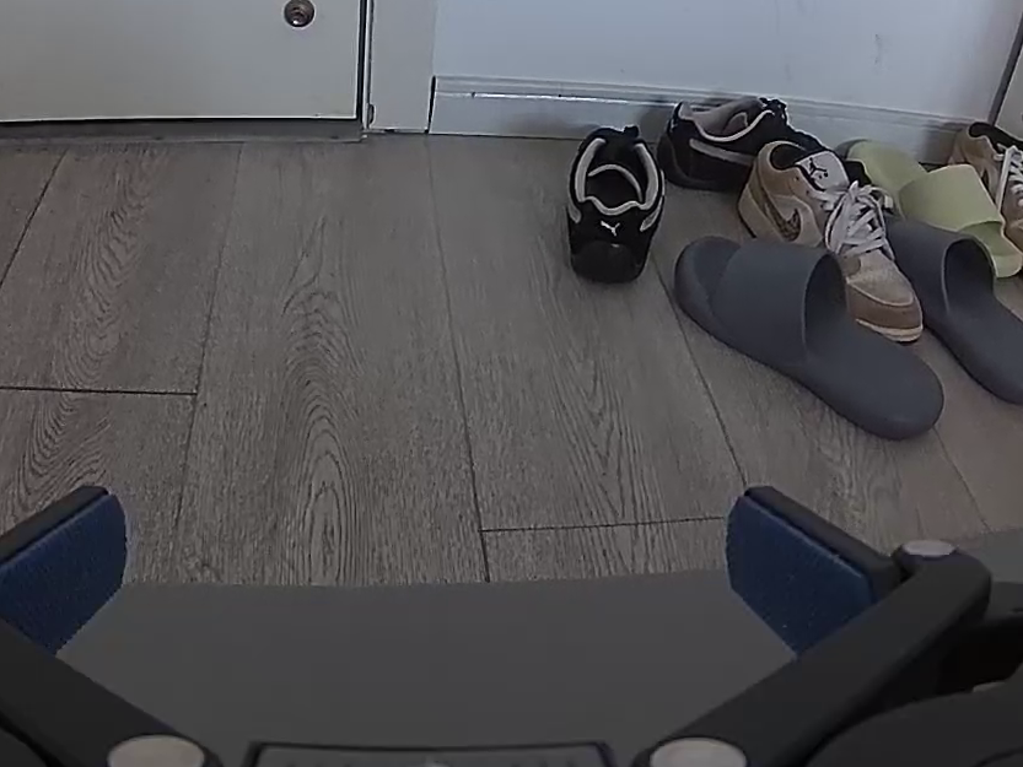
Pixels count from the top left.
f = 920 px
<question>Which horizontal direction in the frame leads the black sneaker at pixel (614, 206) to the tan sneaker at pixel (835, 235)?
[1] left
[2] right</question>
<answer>2</answer>
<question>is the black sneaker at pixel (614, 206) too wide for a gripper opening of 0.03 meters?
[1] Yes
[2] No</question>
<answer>1</answer>
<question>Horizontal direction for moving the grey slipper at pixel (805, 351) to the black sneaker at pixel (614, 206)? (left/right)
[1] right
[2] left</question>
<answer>2</answer>
